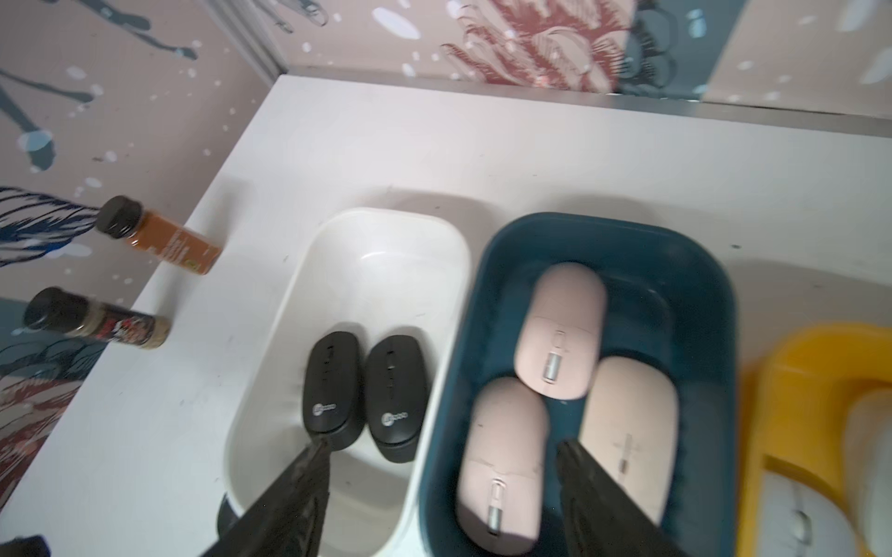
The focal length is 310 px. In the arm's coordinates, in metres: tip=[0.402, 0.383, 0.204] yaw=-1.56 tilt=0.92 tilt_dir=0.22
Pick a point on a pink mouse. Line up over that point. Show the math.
Pink mouse: at (559, 343)
Spot straight below the gripper: (500, 437)
Gap right in the image ~ 0.050 m
Gap up in the image ~ 0.061 m
Image right, in the arm's axes = (cos(yaw), sin(yaw)) = (cos(-1.56), sin(-1.56)) = (0.011, -1.000)
Image up, in the arm's axes = (-sin(yaw), cos(yaw)) = (1.000, 0.011)
Move = gap right * image right + gap up * image up = 0.050 * (0.011, -1.000) + 0.061 * (1.000, 0.011) = (0.062, -0.049) m
New position = tip + move = (0.402, 0.383) + (0.062, -0.049) = (0.464, 0.334) m
Length of the move = sqrt(0.062**2 + (-0.049)**2) = 0.079 m
Lined up to begin with (within 0.02 m)? 0.079 >= 0.02, so no
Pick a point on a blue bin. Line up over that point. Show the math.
Blue bin: at (670, 306)
Spot straight below the gripper: (500, 437)
Gap right in the image ~ 0.139 m
Gap up in the image ~ 0.090 m
Image right, in the arm's axes = (cos(yaw), sin(yaw)) = (cos(-1.56), sin(-1.56)) = (0.011, -1.000)
Image up, in the arm's axes = (-sin(yaw), cos(yaw)) = (1.000, 0.011)
Move = gap right * image right + gap up * image up = 0.139 * (0.011, -1.000) + 0.090 * (1.000, 0.011) = (0.092, -0.138) m
New position = tip + move = (0.402, 0.383) + (0.092, -0.138) = (0.494, 0.245) m
Length of the move = sqrt(0.092**2 + (-0.138)**2) = 0.166 m
Lined up to begin with (within 0.02 m)? 0.166 >= 0.02, so no
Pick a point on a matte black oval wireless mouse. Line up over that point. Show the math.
Matte black oval wireless mouse: at (332, 384)
Spot straight below the gripper: (500, 437)
Gap right in the image ~ -0.147 m
Gap up in the image ~ 0.039 m
Image right, in the arm's axes = (cos(yaw), sin(yaw)) = (cos(-1.56), sin(-1.56)) = (0.011, -1.000)
Image up, in the arm's axes = (-sin(yaw), cos(yaw)) = (1.000, 0.011)
Move = gap right * image right + gap up * image up = -0.147 * (0.011, -1.000) + 0.039 * (1.000, 0.011) = (0.037, 0.147) m
New position = tip + move = (0.402, 0.383) + (0.037, 0.147) = (0.439, 0.530) m
Length of the move = sqrt(0.037**2 + 0.147**2) = 0.152 m
Lined up to begin with (within 0.02 m)? 0.152 >= 0.02, so no
